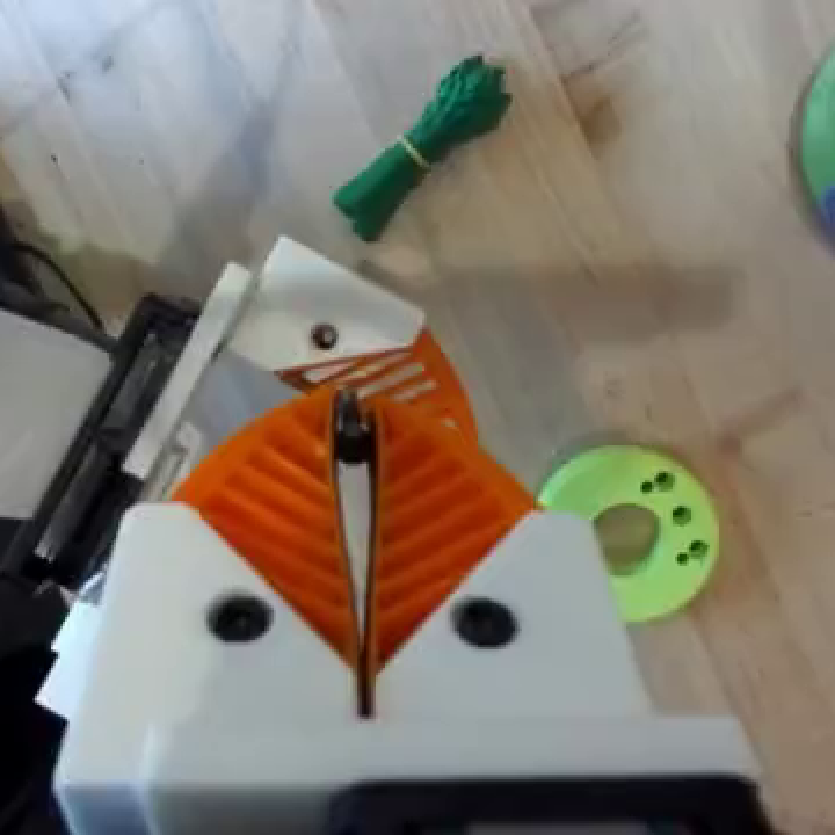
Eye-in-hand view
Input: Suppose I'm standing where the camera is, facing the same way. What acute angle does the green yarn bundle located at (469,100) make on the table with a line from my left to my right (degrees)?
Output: 44
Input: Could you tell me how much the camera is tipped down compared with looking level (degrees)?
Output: 81
